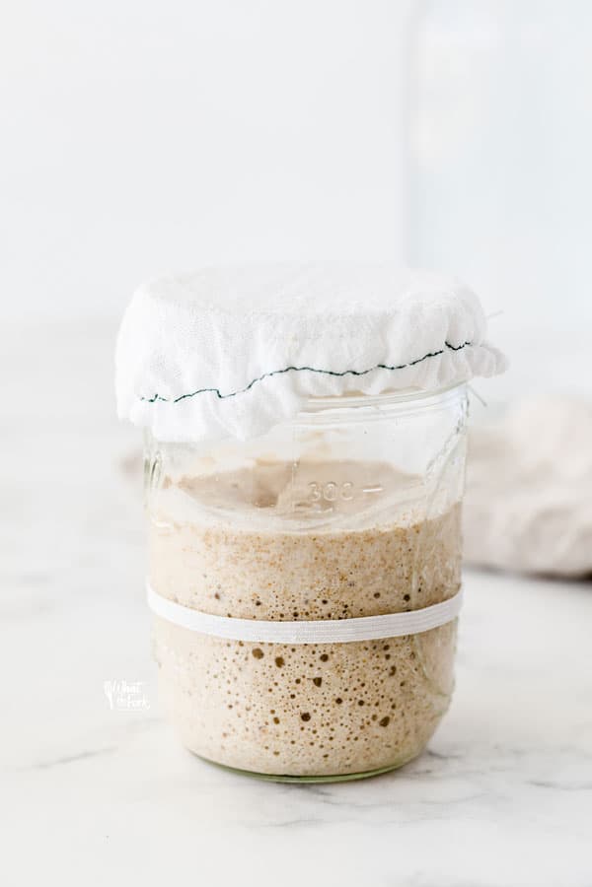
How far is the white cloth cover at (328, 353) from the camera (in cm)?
46.6
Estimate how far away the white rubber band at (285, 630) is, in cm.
48.7
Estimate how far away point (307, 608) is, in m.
0.494
